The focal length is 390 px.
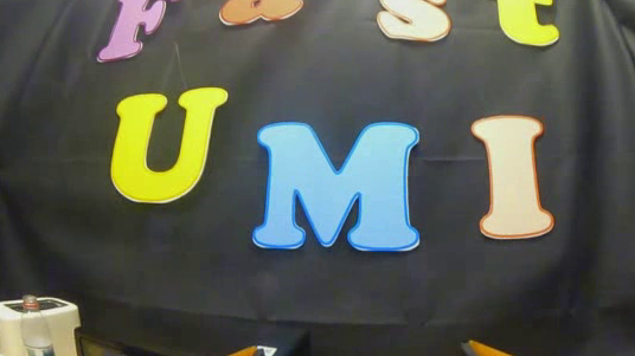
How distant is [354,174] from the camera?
755mm

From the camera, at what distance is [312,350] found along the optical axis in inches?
27.25

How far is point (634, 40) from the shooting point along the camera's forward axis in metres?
0.690

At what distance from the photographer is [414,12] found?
0.853 metres

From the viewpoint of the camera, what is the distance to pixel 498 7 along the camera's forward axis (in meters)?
0.832

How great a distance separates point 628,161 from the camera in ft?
2.121

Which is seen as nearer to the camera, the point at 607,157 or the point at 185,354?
the point at 185,354

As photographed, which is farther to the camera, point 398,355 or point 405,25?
point 405,25

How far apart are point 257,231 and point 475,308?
474 millimetres

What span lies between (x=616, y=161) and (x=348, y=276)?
66.5cm

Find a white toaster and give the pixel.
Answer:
[10, 337]

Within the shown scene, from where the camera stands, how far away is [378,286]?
0.701 m

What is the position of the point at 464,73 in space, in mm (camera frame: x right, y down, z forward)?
(328, -272, 784)

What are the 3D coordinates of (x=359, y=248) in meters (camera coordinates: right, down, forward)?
(0.081, 0.157, 0.724)

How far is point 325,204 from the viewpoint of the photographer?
29.51 inches

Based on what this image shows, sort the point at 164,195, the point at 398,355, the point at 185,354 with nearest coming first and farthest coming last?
1. the point at 185,354
2. the point at 398,355
3. the point at 164,195

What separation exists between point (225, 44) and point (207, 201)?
45.8 cm

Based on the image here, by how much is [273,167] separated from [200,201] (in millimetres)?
184
